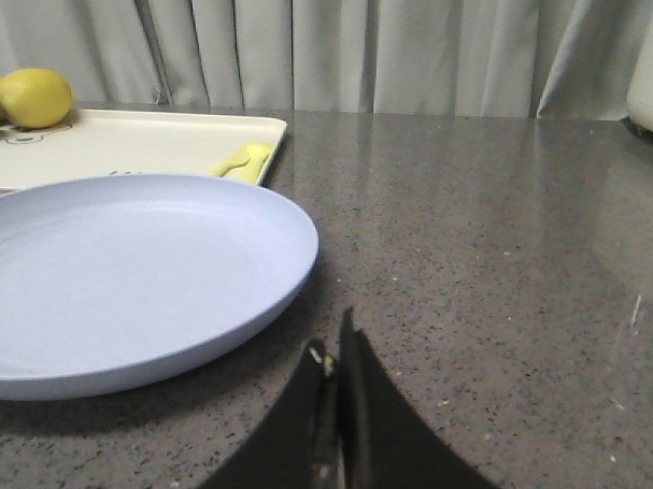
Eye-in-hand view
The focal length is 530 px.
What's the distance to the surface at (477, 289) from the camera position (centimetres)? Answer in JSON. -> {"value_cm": 31.6}
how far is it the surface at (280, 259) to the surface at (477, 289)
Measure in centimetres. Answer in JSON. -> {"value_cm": 11.9}
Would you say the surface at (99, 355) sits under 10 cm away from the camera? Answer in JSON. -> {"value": false}
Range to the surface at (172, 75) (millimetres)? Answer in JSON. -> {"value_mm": 733}
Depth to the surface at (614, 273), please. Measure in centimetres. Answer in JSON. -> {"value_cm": 33.7}
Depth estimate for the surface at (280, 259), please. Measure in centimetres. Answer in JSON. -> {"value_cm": 31.9}
